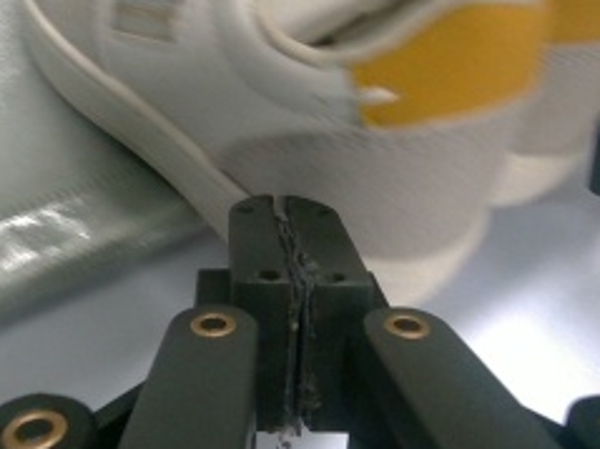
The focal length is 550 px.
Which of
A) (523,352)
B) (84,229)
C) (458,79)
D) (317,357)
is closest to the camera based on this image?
(317,357)

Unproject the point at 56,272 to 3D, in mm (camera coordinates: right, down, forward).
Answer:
(-60, 12, 127)

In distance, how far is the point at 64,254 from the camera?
0.427ft

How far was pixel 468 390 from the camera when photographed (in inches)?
2.49

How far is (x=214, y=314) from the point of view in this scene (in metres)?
0.075

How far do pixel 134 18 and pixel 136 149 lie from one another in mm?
36

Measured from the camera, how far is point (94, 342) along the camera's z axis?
0.122 metres

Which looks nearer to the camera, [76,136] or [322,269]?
[322,269]

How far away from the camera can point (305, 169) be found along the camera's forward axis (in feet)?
0.343

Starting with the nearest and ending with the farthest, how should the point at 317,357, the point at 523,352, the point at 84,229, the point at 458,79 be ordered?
the point at 317,357 → the point at 458,79 → the point at 84,229 → the point at 523,352

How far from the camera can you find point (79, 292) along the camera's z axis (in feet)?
0.418

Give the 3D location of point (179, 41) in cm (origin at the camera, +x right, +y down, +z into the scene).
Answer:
(-2.6, -3.9, 11.5)

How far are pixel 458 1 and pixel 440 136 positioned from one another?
2.4 centimetres

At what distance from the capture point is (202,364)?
65 millimetres

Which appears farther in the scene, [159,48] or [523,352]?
[523,352]

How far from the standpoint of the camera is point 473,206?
126mm

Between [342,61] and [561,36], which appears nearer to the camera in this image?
[342,61]

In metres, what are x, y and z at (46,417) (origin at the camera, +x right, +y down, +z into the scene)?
(-0.029, 0.022, 0.058)

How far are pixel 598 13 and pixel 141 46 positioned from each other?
0.354 feet

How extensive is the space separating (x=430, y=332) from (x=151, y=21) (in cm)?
8.8

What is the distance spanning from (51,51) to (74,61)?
0.037 feet

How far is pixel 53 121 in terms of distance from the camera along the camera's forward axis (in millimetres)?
151

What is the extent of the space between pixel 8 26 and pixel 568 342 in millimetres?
199
